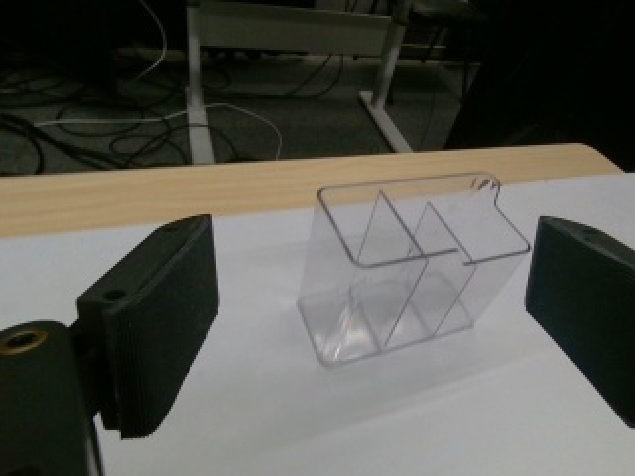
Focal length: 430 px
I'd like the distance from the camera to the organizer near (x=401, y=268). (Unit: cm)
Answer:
Depth: 22.4 cm.
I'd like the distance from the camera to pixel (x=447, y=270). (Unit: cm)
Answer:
Looks like 23.8 cm.
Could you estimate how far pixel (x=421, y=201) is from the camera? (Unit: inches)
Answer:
Looks like 10.8 in.
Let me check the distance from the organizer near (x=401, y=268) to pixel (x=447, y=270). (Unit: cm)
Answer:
Somewhere around 3.2 cm.
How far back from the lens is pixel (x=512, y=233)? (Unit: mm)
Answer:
Maybe 269 mm.
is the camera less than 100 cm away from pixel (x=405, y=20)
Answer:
No.
